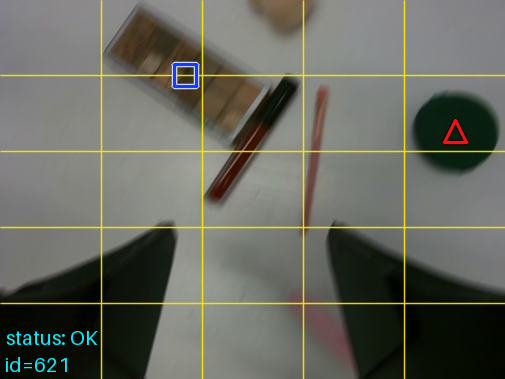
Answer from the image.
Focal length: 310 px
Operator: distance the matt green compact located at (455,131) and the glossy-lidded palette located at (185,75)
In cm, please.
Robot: 19.0
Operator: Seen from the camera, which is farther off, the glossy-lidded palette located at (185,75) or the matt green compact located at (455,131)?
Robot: glossy-lidded palette
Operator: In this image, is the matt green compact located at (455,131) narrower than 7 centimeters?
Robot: Yes.
